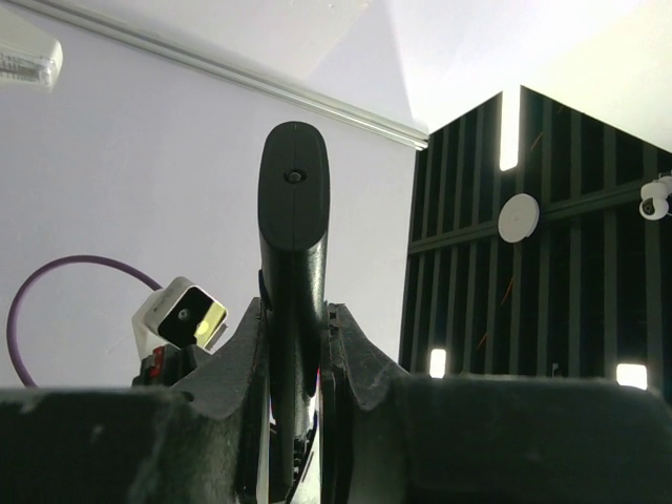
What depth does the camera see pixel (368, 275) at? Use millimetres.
Approx. 1044 millimetres.
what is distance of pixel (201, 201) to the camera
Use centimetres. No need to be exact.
Approx. 88 centimetres.
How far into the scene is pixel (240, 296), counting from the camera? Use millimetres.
Approx. 894 millimetres.
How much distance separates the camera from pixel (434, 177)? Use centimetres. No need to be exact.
Approx. 285 centimetres.
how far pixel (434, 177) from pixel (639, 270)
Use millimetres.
Approx. 1311 millimetres.
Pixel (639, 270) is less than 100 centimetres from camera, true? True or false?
False.
